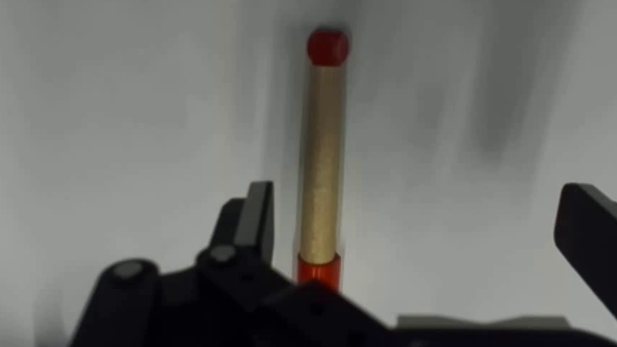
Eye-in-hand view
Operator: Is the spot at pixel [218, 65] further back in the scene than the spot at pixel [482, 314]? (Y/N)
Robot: N.
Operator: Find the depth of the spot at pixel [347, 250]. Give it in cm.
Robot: About 21.3 centimeters.
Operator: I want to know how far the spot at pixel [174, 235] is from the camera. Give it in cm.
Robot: About 21.2 centimeters.
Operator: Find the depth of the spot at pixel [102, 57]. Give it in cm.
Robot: About 18.7 centimeters.
